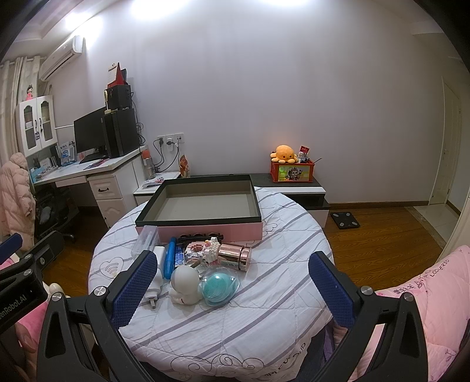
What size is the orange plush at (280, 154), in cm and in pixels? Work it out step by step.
Real span ~ 19.0 cm
Opposite edges: (270, 154), (295, 154)
Span in the image = 295 - 270 = 25 px
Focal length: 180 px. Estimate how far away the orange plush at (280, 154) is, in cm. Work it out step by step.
Depth = focal length * real span / span in the image = 180 * 19.0 / 25 = 136.8 cm
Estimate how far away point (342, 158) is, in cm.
146.1
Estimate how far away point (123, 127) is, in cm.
116.7
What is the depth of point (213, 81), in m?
1.216
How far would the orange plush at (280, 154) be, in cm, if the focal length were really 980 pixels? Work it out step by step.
Depth = focal length * real span / span in the image = 980 * 19.0 / 25 = 744.8 cm
